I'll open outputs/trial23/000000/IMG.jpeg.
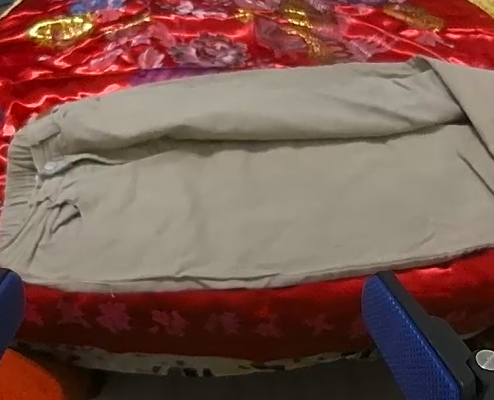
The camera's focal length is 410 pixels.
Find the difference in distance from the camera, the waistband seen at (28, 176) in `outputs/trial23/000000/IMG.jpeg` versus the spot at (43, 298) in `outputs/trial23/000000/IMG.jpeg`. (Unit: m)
0.091 metres
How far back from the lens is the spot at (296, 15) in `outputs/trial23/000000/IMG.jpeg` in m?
0.720 metres
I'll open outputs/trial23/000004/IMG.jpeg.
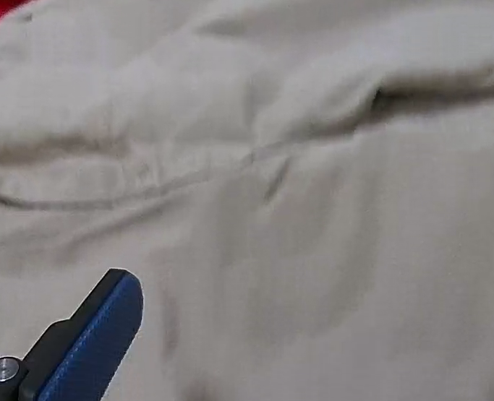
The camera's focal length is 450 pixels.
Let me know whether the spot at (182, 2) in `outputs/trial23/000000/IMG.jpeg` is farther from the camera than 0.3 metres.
yes
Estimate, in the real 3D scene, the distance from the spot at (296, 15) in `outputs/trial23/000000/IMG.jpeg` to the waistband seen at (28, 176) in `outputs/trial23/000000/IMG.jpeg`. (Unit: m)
0.567 metres
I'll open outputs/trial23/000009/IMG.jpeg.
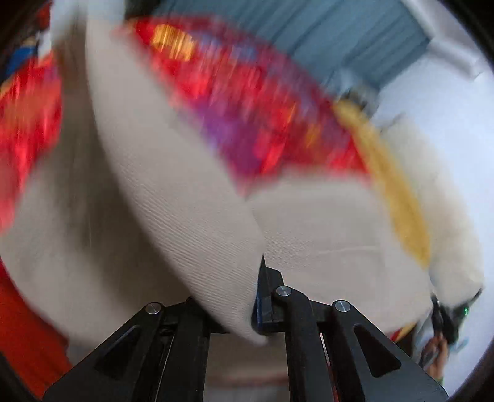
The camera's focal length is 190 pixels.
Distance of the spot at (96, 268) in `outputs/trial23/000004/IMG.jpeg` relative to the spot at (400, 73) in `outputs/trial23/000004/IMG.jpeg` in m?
0.158 metres
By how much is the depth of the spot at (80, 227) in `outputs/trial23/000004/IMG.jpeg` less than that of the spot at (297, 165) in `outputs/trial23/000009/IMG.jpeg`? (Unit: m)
0.159 metres
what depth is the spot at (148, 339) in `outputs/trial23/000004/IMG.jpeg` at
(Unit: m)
0.154 metres
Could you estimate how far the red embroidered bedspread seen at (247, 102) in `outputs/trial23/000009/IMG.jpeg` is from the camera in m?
0.347 metres
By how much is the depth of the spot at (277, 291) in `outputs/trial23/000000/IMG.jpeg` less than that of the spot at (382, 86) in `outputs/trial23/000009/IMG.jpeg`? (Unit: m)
1.263 metres
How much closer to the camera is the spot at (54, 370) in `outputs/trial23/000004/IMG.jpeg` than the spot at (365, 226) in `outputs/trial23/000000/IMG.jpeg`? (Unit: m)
0.322 metres
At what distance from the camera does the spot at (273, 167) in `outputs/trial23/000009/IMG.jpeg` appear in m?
0.294 metres
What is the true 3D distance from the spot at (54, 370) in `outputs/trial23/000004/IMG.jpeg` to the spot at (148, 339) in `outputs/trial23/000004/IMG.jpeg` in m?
0.082 metres
